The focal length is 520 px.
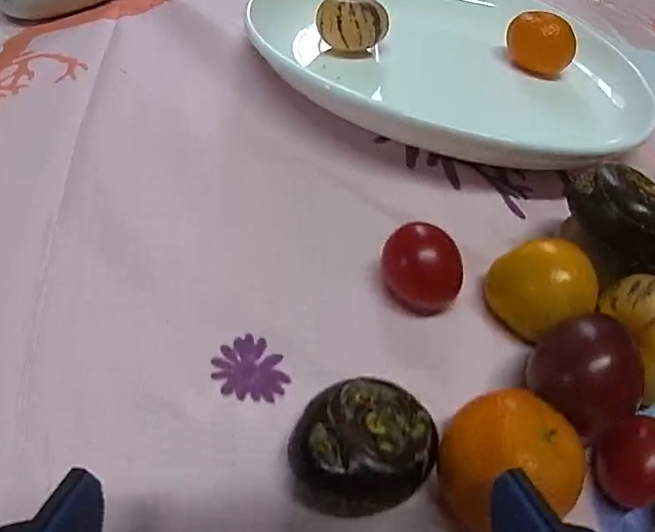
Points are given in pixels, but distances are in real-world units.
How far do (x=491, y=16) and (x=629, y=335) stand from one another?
1.006ft

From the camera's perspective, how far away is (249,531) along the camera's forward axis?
13.3 cm

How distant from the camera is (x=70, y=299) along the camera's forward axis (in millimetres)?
177

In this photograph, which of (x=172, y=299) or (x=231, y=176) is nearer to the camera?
(x=172, y=299)

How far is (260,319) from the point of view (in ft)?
0.594

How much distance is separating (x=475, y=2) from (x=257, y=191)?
0.271 meters

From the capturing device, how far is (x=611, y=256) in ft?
0.586

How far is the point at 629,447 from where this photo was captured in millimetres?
137

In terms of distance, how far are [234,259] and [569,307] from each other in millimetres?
125

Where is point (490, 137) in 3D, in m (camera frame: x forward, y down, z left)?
(0.203, -0.054, -0.067)

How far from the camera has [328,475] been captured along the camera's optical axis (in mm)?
129

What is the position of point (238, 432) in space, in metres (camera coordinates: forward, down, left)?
(0.153, 0.051, 0.027)

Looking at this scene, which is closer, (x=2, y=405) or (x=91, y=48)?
(x=2, y=405)

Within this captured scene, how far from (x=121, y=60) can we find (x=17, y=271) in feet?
0.552

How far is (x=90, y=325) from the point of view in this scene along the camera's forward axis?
171mm

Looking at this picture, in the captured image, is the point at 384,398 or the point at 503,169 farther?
the point at 503,169

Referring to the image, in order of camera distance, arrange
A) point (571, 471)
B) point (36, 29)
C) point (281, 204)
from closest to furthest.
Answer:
1. point (571, 471)
2. point (281, 204)
3. point (36, 29)

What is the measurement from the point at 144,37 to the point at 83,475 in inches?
11.74

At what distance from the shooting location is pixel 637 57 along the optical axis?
1.258 ft

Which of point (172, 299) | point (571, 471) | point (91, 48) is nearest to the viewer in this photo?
point (571, 471)

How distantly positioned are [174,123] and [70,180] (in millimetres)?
60

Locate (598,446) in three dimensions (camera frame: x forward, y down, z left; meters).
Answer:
(0.149, 0.057, -0.092)

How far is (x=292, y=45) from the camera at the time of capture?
11.59 inches
